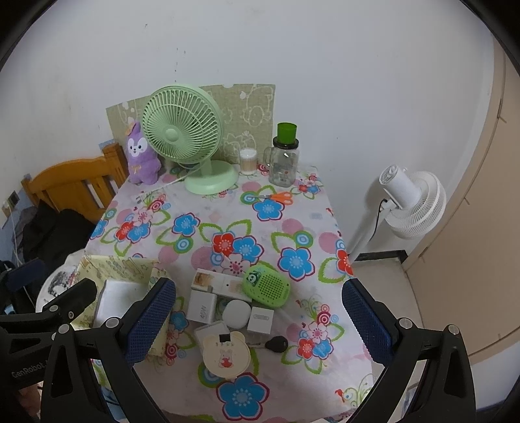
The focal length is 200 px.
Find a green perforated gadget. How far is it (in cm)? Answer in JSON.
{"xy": [266, 285], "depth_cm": 36.4}
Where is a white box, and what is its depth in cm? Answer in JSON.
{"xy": [260, 320], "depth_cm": 31.4}
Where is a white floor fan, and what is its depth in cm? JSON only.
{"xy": [416, 207], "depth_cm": 55.0}
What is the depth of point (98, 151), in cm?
59.4
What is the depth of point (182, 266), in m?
0.409
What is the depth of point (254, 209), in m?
0.533
